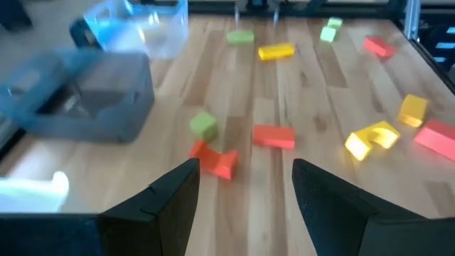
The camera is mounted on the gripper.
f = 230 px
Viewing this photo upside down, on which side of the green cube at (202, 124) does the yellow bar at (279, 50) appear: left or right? Left.
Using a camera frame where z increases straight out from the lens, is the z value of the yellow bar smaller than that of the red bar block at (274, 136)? No.
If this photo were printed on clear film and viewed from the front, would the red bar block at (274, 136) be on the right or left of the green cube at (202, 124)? Right.
